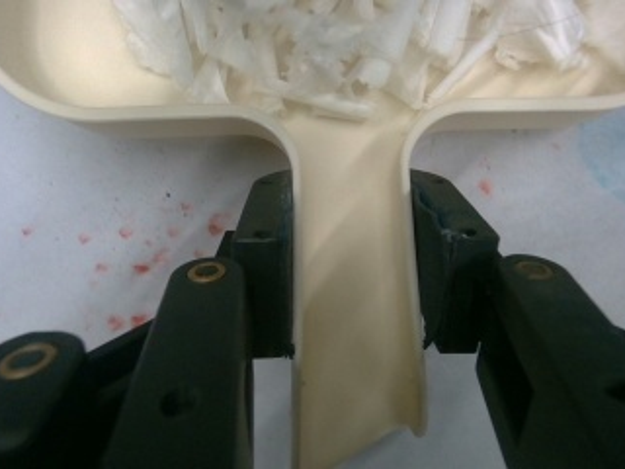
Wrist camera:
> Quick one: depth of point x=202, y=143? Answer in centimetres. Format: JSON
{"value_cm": 12.3}
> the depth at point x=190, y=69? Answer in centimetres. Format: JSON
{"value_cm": 10.9}
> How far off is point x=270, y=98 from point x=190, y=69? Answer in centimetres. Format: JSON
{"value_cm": 2.2}
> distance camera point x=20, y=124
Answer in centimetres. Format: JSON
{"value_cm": 12.6}
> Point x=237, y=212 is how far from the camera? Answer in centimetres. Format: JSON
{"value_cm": 12.3}
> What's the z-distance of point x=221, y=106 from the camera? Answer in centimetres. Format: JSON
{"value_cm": 9.1}
